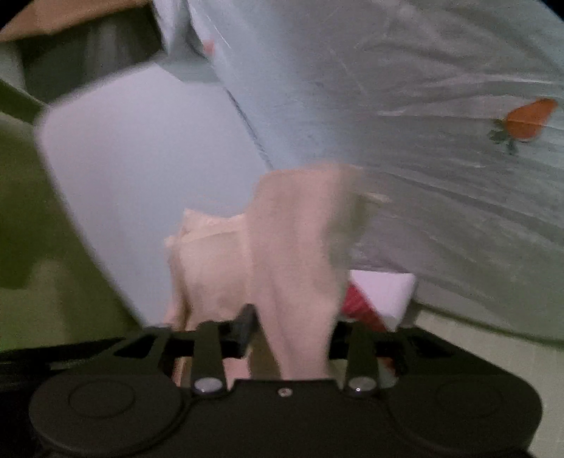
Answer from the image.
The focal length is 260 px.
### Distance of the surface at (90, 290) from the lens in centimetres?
31.8

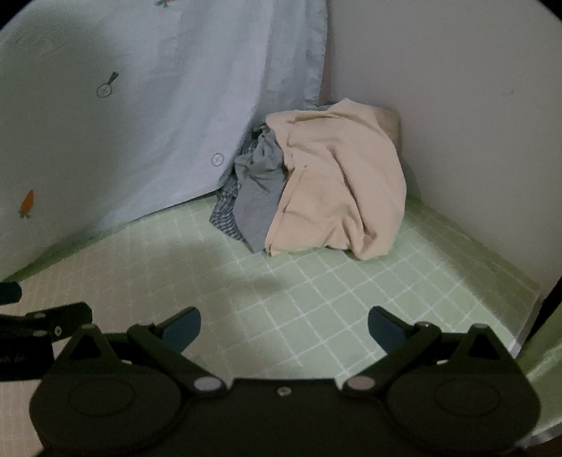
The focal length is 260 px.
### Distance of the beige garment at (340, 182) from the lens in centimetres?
38.2

